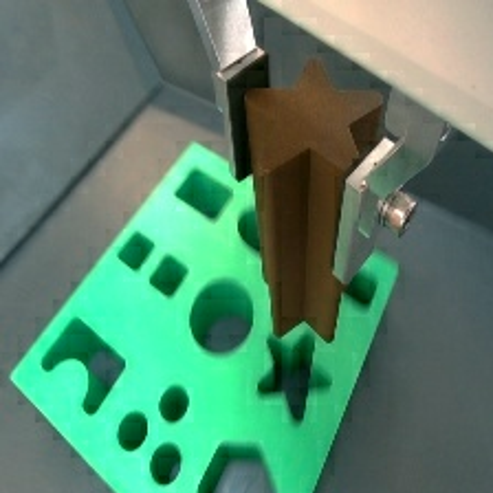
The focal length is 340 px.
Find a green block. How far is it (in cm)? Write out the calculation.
Location: (133, 373)
Endpoints: (81, 286), (333, 439)
Size in the image = sqrt((333 - 81)^2 + (439 - 286)^2) = 295 px
Actual size: about 22.9 cm
Distance from the camera = focal length * actual size / size in the image = 340 * 22.9 / 295 = 26.4 cm
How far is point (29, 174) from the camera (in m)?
0.385
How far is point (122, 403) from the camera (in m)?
0.254
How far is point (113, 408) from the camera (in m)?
0.253
